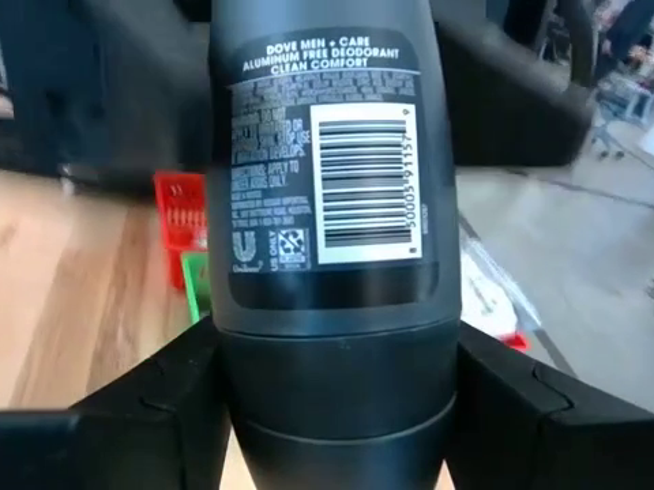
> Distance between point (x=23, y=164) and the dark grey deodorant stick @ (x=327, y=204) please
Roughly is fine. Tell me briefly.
About 19 inches, straight-line.
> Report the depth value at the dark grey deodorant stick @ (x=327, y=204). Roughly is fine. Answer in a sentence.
Its depth is about 3 inches.
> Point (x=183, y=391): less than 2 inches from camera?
nope
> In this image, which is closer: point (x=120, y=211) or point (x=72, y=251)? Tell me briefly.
Point (x=72, y=251).
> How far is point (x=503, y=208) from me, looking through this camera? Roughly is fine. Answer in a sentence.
Its depth is about 125 inches.
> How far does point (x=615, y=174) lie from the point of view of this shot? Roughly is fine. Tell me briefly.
Roughly 190 inches from the viewpoint.
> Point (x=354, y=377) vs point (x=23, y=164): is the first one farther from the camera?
nope
